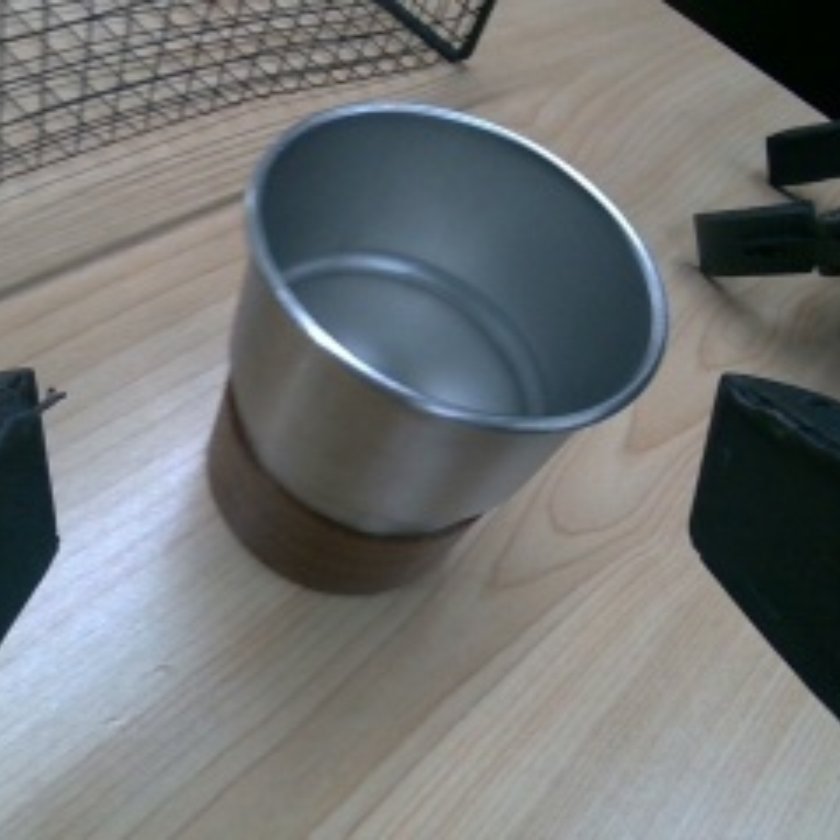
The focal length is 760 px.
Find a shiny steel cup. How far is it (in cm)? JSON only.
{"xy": [453, 320], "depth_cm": 18.6}
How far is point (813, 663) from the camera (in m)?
0.08
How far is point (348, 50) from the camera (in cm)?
31.9
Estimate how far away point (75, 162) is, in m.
0.24
